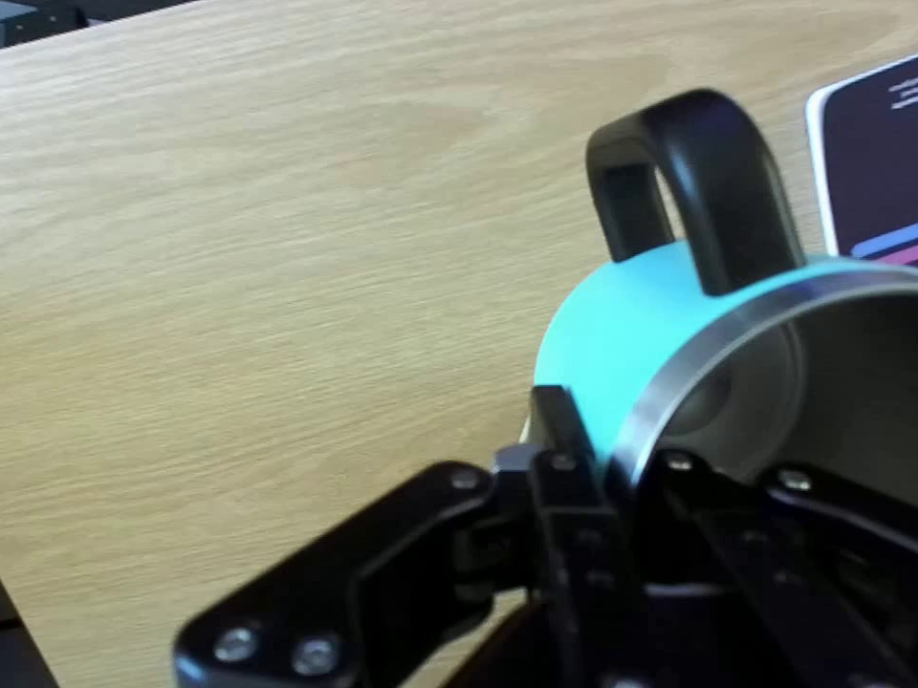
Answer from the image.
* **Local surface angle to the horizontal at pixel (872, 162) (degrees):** 2°
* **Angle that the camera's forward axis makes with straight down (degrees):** 21°
